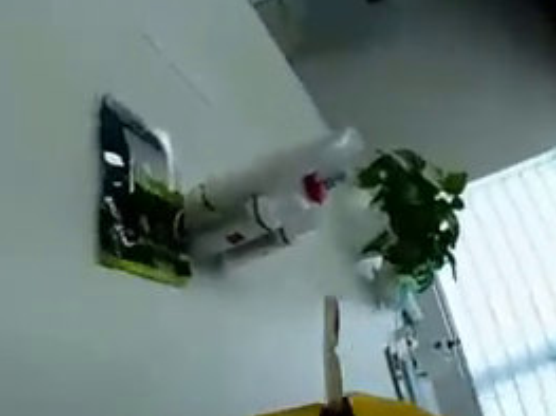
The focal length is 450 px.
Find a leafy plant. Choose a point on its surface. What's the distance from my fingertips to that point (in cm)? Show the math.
Where the fingertips would meet: pixel (318, 366), depth: about 12.4 cm
Leafy plant: pixel (419, 199), depth: about 116.4 cm
Ahead = object depth - fingertip depth = 116.4 - 12.4 = 104.0 cm
Right of the fingertips: about 24.6 cm
Down from the fingertips: about -3.8 cm
Distance = sqrt(ahead^2 + right^2 + down^2) = sqrt(104.0^2 + 24.6^2 + (-3.8)^2) = 106.9 cm
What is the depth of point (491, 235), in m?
2.594
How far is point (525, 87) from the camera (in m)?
2.843
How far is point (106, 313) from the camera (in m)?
0.270
